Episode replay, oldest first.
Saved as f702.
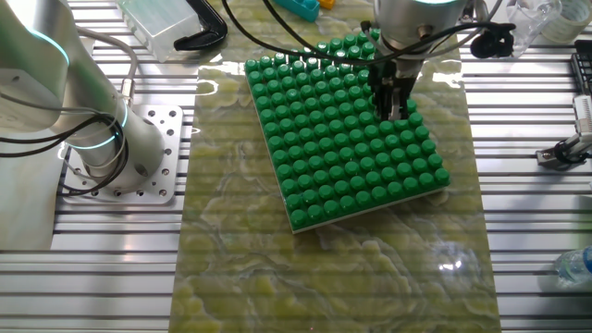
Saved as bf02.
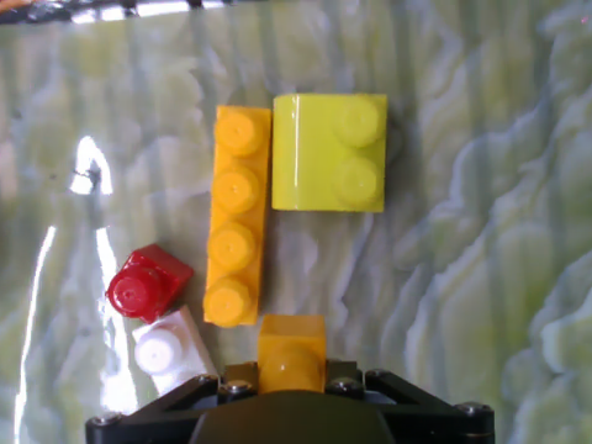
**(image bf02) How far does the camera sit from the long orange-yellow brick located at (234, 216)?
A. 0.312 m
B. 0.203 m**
A.

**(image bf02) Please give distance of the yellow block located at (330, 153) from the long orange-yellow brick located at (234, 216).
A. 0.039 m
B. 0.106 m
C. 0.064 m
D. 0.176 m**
C.

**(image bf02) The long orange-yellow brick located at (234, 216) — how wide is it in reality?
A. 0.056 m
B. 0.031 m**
B.

